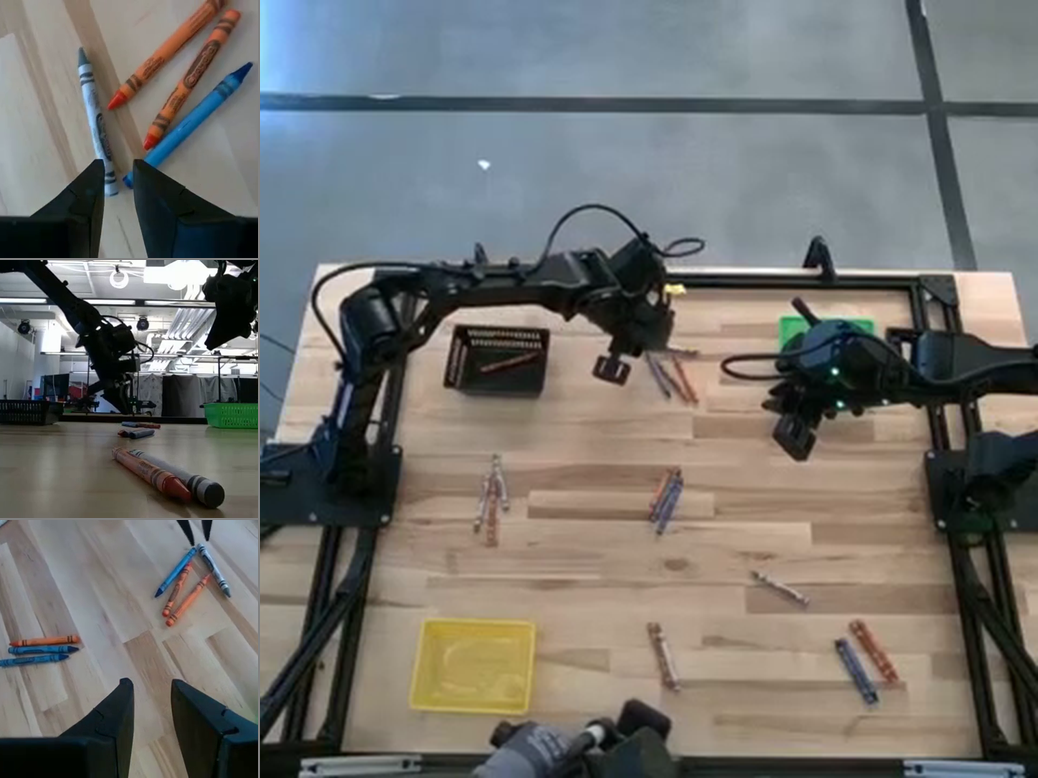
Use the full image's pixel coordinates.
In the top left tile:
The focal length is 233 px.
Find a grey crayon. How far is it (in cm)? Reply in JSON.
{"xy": [97, 122], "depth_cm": 13.7}
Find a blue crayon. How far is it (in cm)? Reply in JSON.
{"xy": [192, 122], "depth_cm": 12.4}
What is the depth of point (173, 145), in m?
0.13
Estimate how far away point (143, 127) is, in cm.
13.7
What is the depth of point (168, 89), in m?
0.13
